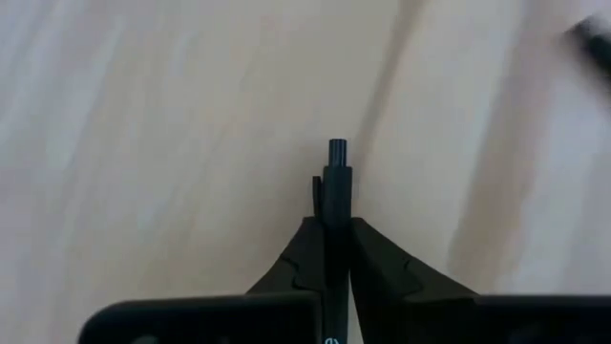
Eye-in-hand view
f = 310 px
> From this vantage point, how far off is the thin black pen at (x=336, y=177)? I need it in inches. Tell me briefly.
3.8 inches.
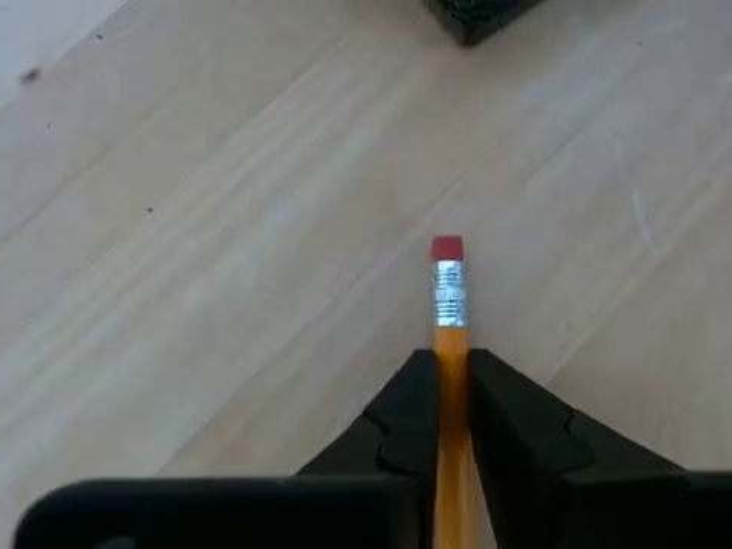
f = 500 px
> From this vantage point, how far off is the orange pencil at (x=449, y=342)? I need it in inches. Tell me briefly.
3.9 inches.
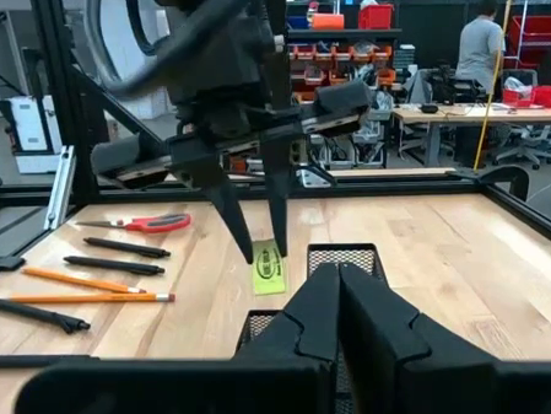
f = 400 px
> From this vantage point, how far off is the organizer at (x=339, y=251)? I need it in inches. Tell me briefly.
12.4 inches.
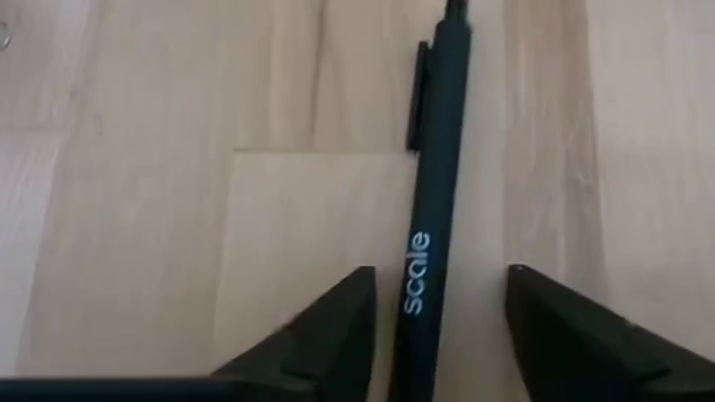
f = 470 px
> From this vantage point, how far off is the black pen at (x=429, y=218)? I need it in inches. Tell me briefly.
3.4 inches.
